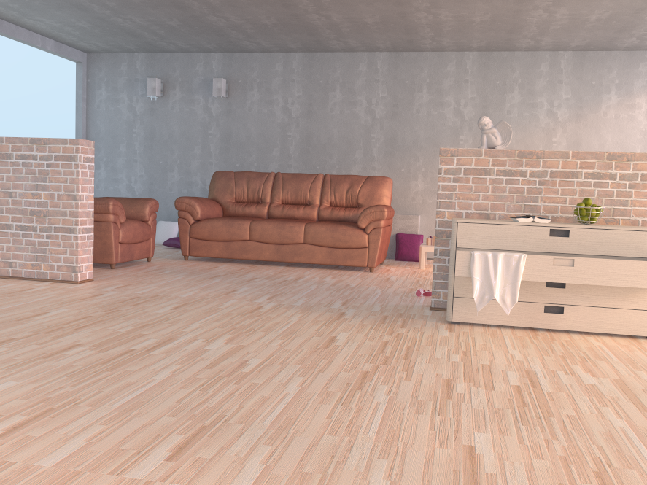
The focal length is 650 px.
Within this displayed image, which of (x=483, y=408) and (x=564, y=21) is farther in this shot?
(x=564, y=21)

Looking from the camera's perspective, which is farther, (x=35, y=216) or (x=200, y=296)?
(x=35, y=216)

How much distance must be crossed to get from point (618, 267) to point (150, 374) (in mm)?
2398

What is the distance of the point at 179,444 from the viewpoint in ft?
5.96

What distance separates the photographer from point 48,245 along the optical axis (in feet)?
15.7

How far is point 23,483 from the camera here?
1540 mm

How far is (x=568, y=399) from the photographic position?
240 centimetres

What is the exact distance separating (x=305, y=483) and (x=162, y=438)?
49 cm

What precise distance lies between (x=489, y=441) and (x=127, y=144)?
754 centimetres

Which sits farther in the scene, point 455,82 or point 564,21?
point 455,82

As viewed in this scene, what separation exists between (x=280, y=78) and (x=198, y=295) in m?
4.38

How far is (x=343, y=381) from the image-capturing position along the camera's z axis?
250cm

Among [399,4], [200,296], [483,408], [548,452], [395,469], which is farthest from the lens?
[399,4]

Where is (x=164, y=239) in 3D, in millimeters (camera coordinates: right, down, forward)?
(-2003, -36, 8148)

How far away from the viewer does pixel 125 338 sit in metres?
3.08

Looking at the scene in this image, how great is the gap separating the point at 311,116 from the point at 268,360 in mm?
5644

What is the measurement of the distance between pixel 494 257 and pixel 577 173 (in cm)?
98

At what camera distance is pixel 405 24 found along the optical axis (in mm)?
6537

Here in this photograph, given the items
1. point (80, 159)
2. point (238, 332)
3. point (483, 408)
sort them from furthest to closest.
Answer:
point (80, 159), point (238, 332), point (483, 408)

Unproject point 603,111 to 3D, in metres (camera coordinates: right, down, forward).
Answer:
(3.17, -1.48, 7.34)

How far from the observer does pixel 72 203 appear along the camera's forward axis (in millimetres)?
4720

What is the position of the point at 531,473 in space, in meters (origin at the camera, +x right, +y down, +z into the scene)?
(0.55, 0.62, 1.72)

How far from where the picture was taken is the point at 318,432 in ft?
6.40
